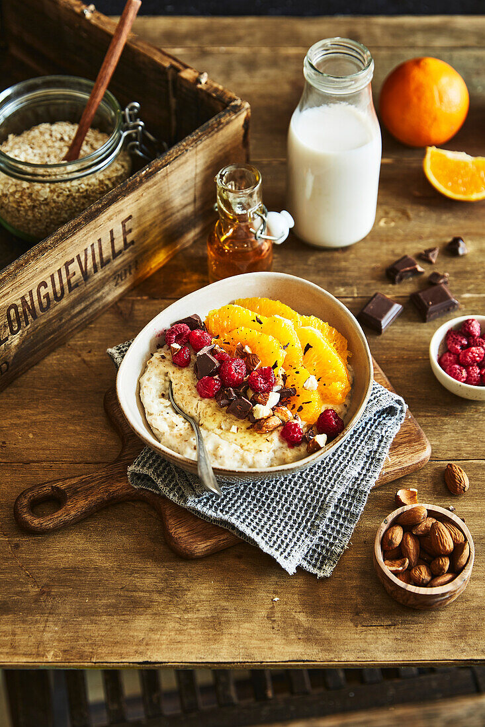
Query: Width across the wooden bowl of almonds at pixel x=424, y=555, please.
Options: 3.0 inches | 4.9 inches
Result: 3.0 inches
Query: Could a parallel gripper set to 3 inches close around the small glass bottle of honey at pixel x=239, y=225?
Options: Yes | No
Result: Yes
Query: width check, the ceramic bowl of porridge at pixel x=247, y=375 vs 5 inches: is it wider
Options: Yes | No
Result: Yes
Query: Tell me the actual length of the glass milk bottle at pixel x=334, y=147.
Options: 3.4 inches | 6.8 inches
Result: 6.8 inches
Query: Determine whether the glass milk bottle at pixel x=334, y=147 is narrower than 2 inches.
Options: Yes | No
Result: No
